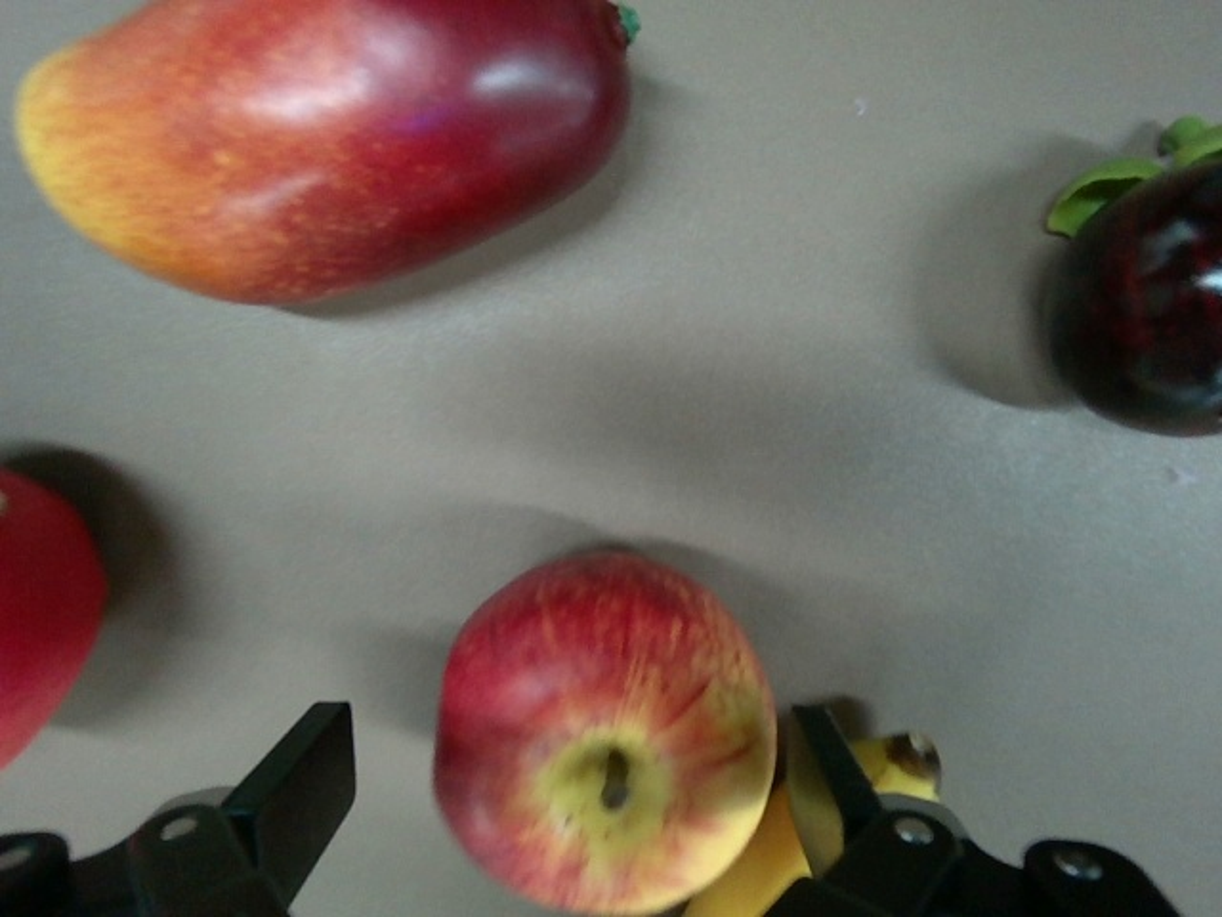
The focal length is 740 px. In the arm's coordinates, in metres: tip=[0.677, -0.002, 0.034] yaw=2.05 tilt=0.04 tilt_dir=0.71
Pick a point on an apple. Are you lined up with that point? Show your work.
Apple: pixel (602, 738)
Going straight down, the gripper lands at: (570, 746)
Gap right in the picture ≈ 0.007 m
Gap up in the picture ≈ 0.016 m
Picture right, in the arm's axes = (cos(yaw), sin(yaw)) = (cos(2.05), sin(2.05)) = (-0.461, 0.887)
Picture up, in the arm's axes = (-sin(yaw), cos(yaw)) = (-0.887, -0.461)
Move = gap right · picture right + gap up · picture up = 0.007 · (-0.461, 0.887) + 0.016 · (-0.887, -0.461) = (-0.017, -0.001) m
Goal = tip + move = (0.677, -0.002) + (-0.017, -0.001) = (0.660, -0.003) m
Length of the move = √((-0.017)² + (-0.001)²) = 0.017 m
Lined up (within 0.02 m)? 0.017 < 0.02, so yes
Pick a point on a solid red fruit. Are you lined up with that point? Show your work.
Solid red fruit: pixel (39, 612)
Going straight down, the gripper lands at: (570, 746)
Gap right in the picture ≈ -0.112 m
Gap up in the picture ≈ 0.034 m
Picture right, in the arm's axes = (cos(yaw), sin(yaw)) = (cos(2.05), sin(2.05)) = (-0.461, 0.887)
Picture up, in the arm's axes = (-sin(yaw), cos(yaw)) = (-0.887, -0.461)
Move = gap right · picture right + gap up · picture up = -0.112 · (-0.461, 0.887) + 0.034 · (-0.887, -0.461) = (0.021, -0.115) m
Goal = tip + move = (0.677, -0.002) + (0.021, -0.115) = (0.698, -0.117) m
Length of the move = √(0.021² + (-0.115)²) = 0.117 m
Lined up (within 0.02 m)? 0.117 ≥ 0.02, so no
